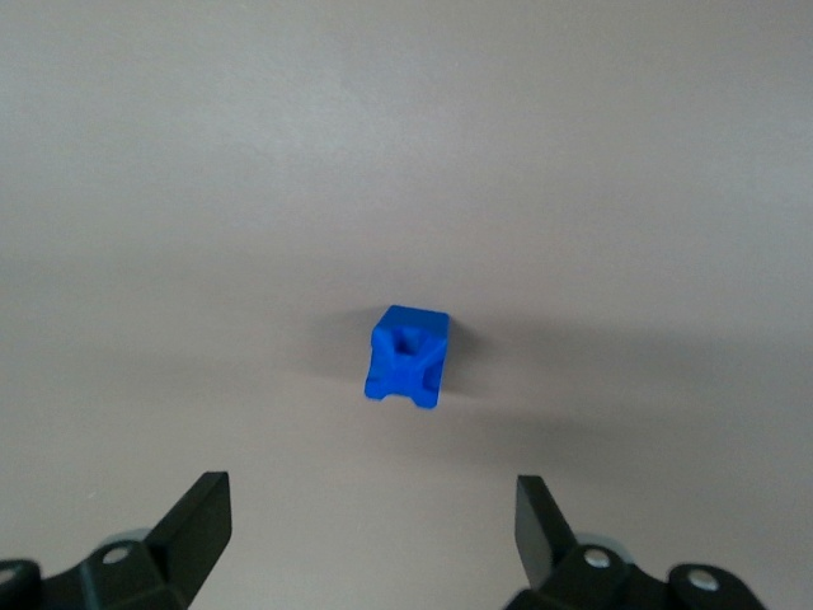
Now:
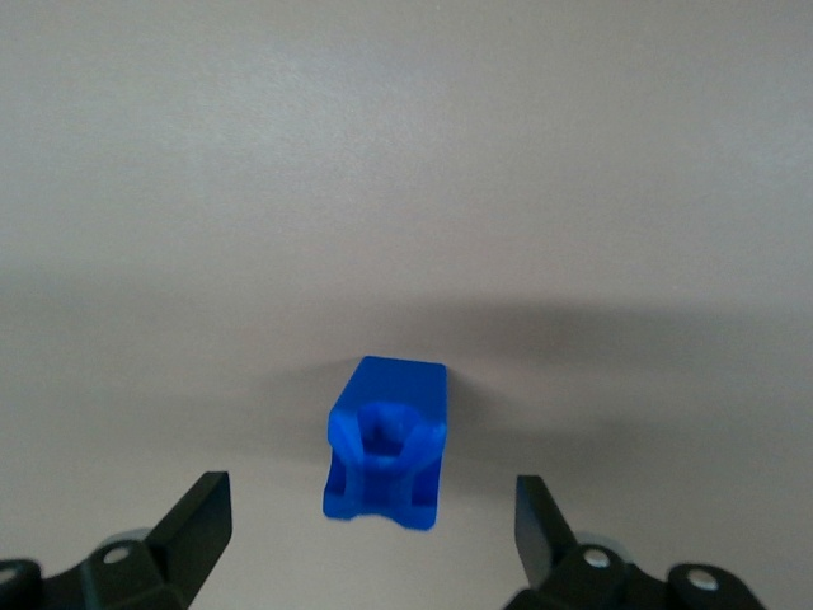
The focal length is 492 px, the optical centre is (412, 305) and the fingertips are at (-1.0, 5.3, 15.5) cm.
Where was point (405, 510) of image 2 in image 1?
[418, 391]
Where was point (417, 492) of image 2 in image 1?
[426, 380]
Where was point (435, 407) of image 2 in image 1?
[440, 331]
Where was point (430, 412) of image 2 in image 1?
[437, 333]
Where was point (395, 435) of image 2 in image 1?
[413, 347]
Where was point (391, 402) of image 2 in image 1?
[411, 326]
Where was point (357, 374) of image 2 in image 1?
[387, 313]
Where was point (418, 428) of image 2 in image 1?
[429, 340]
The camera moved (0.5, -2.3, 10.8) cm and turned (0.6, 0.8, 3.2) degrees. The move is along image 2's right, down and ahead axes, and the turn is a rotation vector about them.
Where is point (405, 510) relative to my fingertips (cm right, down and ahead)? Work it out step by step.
In image 1: (418, 391)
Lens distortion: small
Corrected for the turn = (418, 391) rotated by (-0.6, -0.8, -3.2) degrees = (416, 396)
Parallax in y = 396 − 510 = -114 px
Pixels from centre = 396 − 305 = 91 px
Depth = (focal length × move down − pixels from centre × move ahead) ÷ parallax = (492 × (-2.3) − 91 × 10.8) ÷ (-114) = (-1131.6 − 982.8) ÷ (-114) = -2114.4 ÷ (-114) = 18.5 cm
Right of the camera = (x − centre x) × depth ÷ focal length = (405 − 412) × 18.5 ÷ 492 = -0.3 cm
Down from the camera = (y − centre y) × depth ÷ focal length = (510 − 305) × 18.5 ÷ 492 = 7.7 cm
Offset = (right, down, depth) − fingertips = (-0.3, 7.7, 18.5) − (-1.0, 5.3, 15.5) = (0.7, 2.4, 3.0) cm
Between the fingers? no
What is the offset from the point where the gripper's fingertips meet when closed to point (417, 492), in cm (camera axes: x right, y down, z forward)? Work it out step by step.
In image 1: (426, 380)
Lens distortion: small
Corrected for the turn = (426, 380) rotated by (-0.6, -0.8, -3.2) degrees = (423, 385)
Parallax in y = 385 − 492 = -107 px
Pixels from centre = 385 − 305 = 80 px
Depth = (focal length × move down − pixels from centre × move ahead) ÷ parallax = (492 × (-2.3) − 80 × 10.8) ÷ (-107) = (-1131.6 − 864) ÷ (-107) = -1995.6 ÷ (-107) = 18.7 cm
Right of the camera = (x − centre x) × depth ÷ focal length = (417 − 412) × 18.7 ÷ 492 = 0.2 cm
Down from the camera = (y − centre y) × depth ÷ focal length = (492 − 305) × 18.7 ÷ 492 = 7.1 cm
Offset = (right, down, depth) − fingertips = (0.2, 7.1, 18.7) − (-1.0, 5.3, 15.5) = (1.2, 1.8, 3.2) cm
Between the fingers? no
